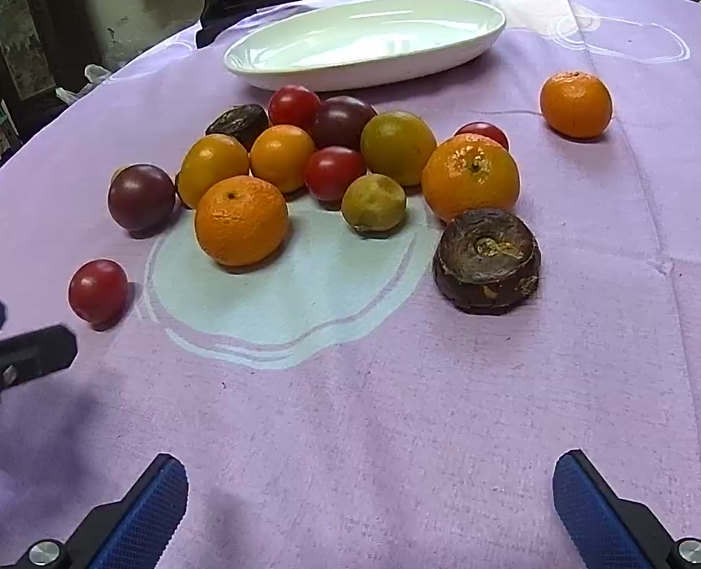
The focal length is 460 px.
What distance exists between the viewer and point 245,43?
411 mm

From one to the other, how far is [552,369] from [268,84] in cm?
28.6

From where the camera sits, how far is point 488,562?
0.104 metres

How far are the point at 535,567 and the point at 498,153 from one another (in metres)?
0.160

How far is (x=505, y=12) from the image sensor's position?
427 mm

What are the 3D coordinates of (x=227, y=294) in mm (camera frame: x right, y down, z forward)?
(-55, 4, 200)

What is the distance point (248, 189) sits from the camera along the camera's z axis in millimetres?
200

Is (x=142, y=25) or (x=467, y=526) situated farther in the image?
(x=142, y=25)

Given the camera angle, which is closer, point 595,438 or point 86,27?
point 595,438

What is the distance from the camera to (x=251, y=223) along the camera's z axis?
0.641 ft

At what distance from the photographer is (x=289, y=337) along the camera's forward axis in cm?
17.5

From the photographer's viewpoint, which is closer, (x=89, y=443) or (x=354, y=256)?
(x=89, y=443)

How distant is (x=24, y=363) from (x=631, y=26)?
572 millimetres

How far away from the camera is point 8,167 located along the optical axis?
0.434 m

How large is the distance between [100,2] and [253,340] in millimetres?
1804

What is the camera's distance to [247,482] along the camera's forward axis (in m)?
0.135

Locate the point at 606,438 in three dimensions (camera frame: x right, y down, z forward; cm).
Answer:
(8.0, 4.7, 12.0)

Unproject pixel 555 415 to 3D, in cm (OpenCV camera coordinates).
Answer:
(6.5, 4.1, 13.1)

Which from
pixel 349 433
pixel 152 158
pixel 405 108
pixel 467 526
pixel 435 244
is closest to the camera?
pixel 467 526

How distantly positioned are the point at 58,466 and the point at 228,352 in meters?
0.092

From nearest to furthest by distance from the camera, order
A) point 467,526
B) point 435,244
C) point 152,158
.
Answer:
1. point 467,526
2. point 435,244
3. point 152,158

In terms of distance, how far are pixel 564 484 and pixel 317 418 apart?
0.269 feet

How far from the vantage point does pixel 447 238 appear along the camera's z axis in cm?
17.1
